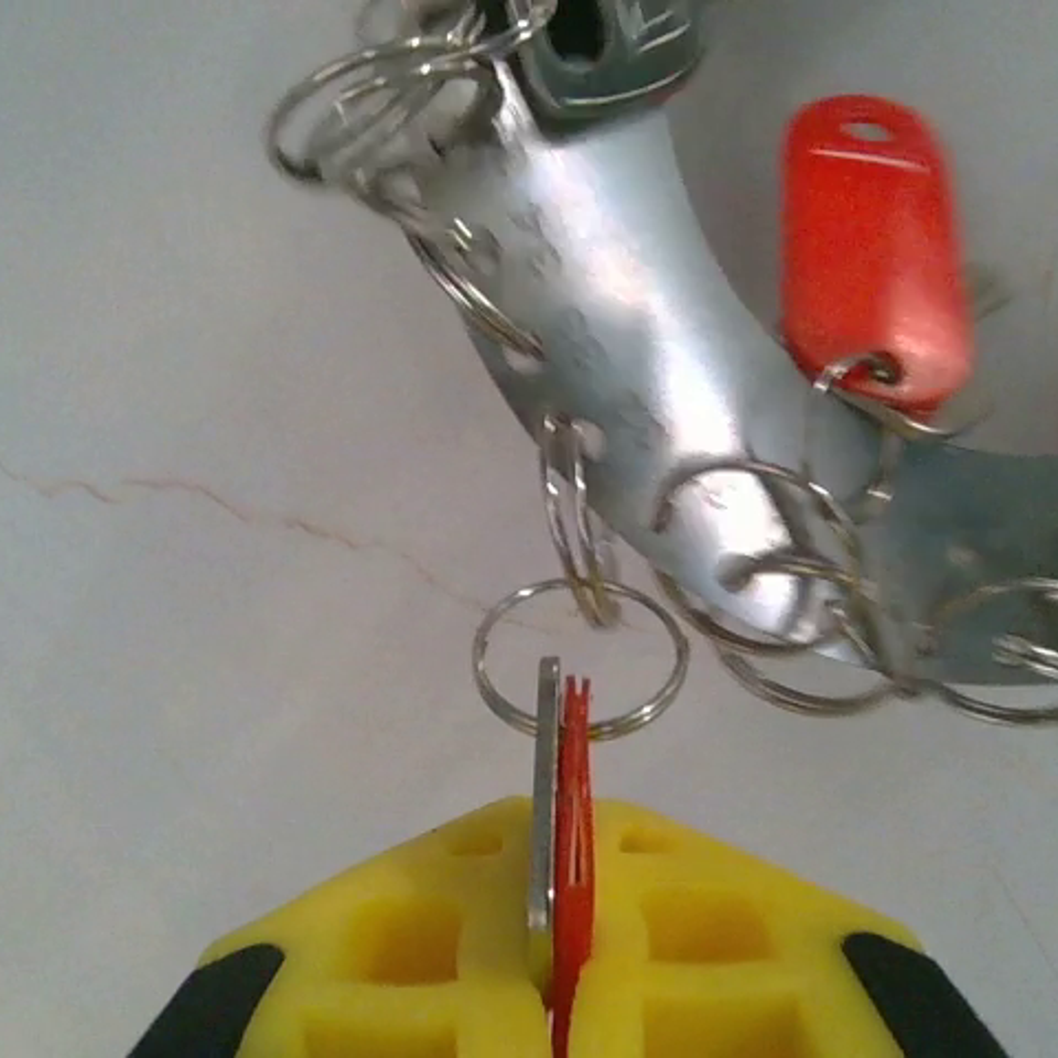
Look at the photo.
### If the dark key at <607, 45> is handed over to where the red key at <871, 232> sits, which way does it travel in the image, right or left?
Right.

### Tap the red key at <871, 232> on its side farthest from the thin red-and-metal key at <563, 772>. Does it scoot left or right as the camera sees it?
Left.

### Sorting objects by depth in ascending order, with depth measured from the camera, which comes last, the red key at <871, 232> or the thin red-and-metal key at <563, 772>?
The red key.

